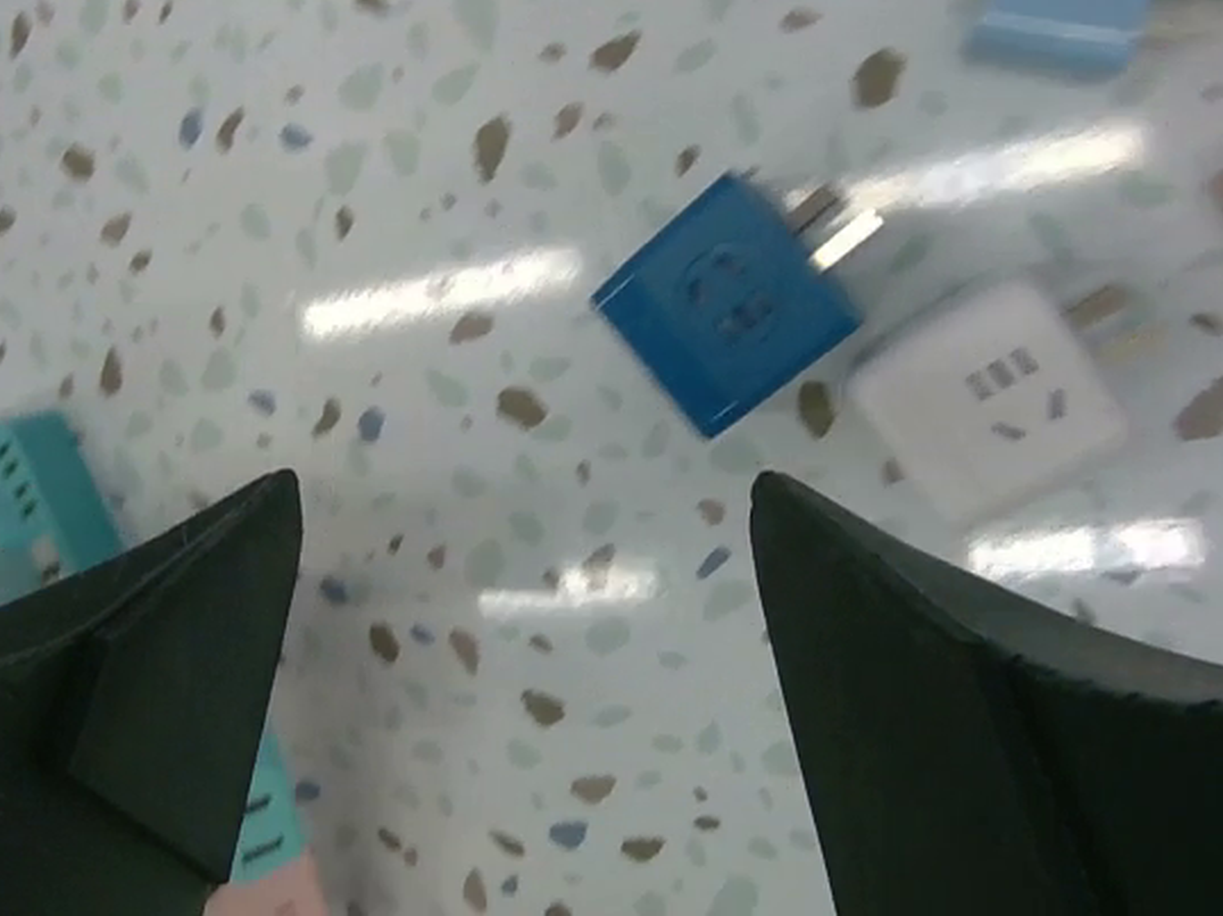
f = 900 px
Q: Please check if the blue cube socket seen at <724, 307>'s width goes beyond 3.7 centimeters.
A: Yes.
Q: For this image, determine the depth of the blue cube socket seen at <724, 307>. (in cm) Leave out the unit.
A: 26.4
